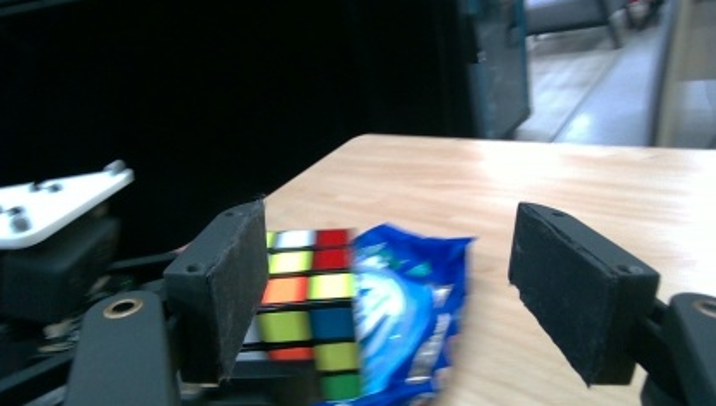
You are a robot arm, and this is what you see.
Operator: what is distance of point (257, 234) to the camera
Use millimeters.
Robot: 88 mm
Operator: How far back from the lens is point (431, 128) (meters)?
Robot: 1.473 m
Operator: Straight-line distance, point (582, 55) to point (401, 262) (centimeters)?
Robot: 313.3 cm
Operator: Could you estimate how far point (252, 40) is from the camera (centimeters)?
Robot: 117.6 cm
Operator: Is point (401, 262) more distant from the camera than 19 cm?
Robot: Yes
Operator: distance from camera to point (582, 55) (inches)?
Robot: 108.6 in
